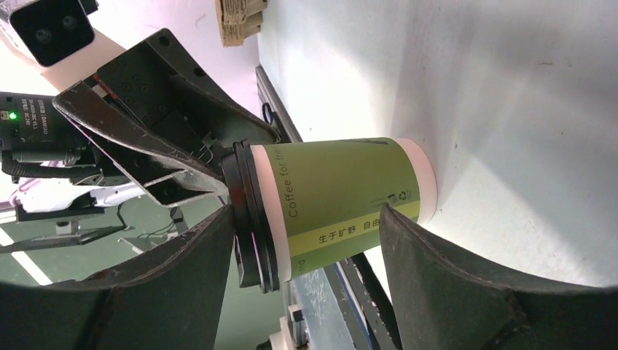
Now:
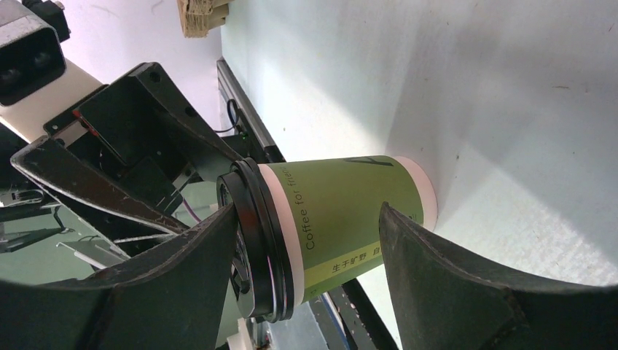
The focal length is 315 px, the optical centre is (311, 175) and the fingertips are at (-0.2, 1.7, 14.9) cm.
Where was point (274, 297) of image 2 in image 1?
[259, 268]
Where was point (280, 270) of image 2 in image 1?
[263, 244]
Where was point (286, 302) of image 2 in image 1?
[271, 272]
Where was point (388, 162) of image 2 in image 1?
[383, 141]
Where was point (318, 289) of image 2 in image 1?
[306, 261]
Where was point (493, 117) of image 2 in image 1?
[485, 101]
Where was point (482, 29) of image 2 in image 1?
[471, 10]
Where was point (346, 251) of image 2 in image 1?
[334, 223]
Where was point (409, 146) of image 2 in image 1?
[410, 134]
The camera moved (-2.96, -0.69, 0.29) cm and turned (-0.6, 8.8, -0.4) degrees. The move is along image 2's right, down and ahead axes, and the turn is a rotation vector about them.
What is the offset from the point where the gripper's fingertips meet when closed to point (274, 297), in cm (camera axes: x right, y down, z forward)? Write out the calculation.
In image 1: (259, 268)
Lens distortion: small
Without the rotation = (259, 268) rotated by (0.6, -8.8, 0.4) degrees = (207, 267)
Disparity in x = 207 - 274 = -67 px
Pixels from centre = 207 - 311 = -104 px
Depth = (focal length · move right - pixels from centre · move ahead) / disparity = (315 · (-2.96) - (-104) · 0.29) / (-67) = (-932.4 - (-30.16)) / (-67) = -902.24 / (-67) = 13.5 cm
Right of the camera = (x - centre x) · depth / focal length = (274 - 311) · 13.5 / 315 = -1.6 cm
Down from the camera = (y - centre y) · depth / focal length = (297 - 175) · 13.5 / 315 = 5.2 cm
From the fingertips = (right, down, depth) - fingertips = (-1.6, 5.2, 13.5) - (-0.2, 1.7, 14.9) = (-1.4, 3.5, -1.4) cm
Would closing now pinch that exact spot? maybe
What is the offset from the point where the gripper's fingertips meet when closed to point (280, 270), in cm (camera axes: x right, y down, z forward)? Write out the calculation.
In image 1: (263, 244)
Lens distortion: small
Without the rotation = (263, 244) rotated by (0.6, -8.8, 0.4) degrees = (212, 242)
Disparity in x = 212 - 280 = -68 px
Pixels from centre = 212 - 311 = -99 px
Depth = (focal length · move right - pixels from centre · move ahead) / disparity = (315 · (-2.96) - (-99) · 0.29) / (-68) = (-932.4 - (-28.71)) / (-68) = -903.69 / (-68) = 13.3 cm
Right of the camera = (x - centre x) · depth / focal length = (280 - 311) · 13.3 / 315 = -1.3 cm
Down from the camera = (y - centre y) · depth / focal length = (270 - 175) · 13.3 / 315 = 4.0 cm
From the fingertips = (right, down, depth) - fingertips = (-1.3, 4.0, 13.3) - (-0.2, 1.7, 14.9) = (-1.1, 2.3, -1.6) cm
Would closing now pinch that exact spot? maybe
